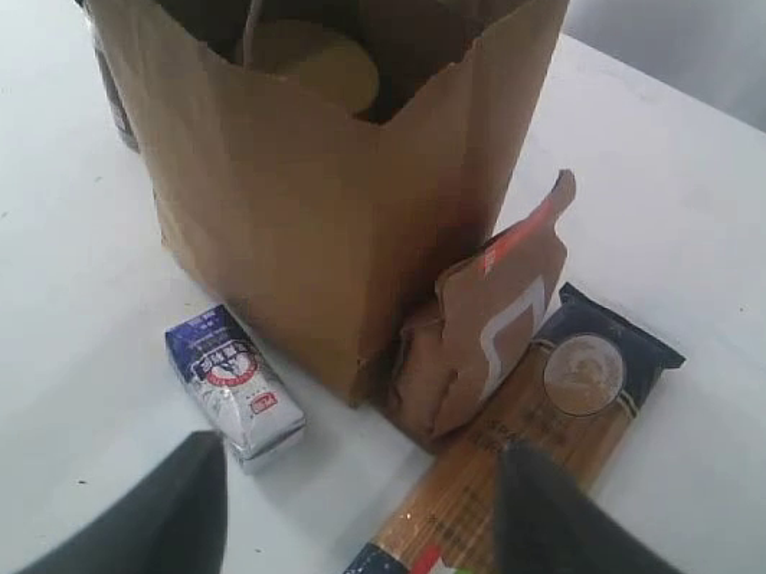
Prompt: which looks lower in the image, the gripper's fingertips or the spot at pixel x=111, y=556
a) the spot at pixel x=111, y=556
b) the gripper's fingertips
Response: a

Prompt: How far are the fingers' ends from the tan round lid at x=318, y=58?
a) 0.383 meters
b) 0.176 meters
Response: a

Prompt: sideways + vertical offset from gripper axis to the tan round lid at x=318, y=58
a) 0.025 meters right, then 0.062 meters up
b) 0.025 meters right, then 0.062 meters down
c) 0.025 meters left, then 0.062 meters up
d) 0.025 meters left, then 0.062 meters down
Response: c

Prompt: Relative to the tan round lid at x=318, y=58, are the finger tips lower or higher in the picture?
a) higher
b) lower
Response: b

